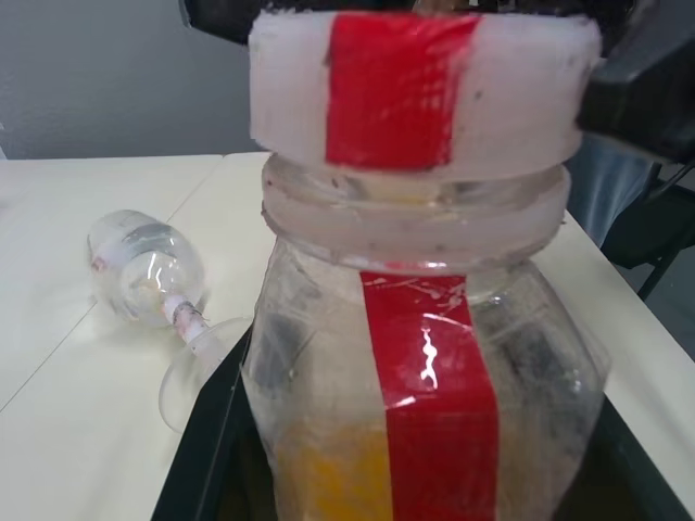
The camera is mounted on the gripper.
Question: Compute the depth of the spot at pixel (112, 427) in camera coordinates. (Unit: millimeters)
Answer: 226 mm, roughly.

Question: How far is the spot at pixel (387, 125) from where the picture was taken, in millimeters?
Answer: The depth is 64 mm.

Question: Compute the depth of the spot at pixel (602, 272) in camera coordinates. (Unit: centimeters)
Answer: The spot at pixel (602, 272) sits about 32.1 cm away.

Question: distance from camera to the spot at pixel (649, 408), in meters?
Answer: It's 0.226 m away.

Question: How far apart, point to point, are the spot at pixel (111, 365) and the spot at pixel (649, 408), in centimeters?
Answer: They're about 30.8 cm apart.

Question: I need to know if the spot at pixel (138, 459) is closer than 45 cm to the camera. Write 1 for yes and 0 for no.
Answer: 1

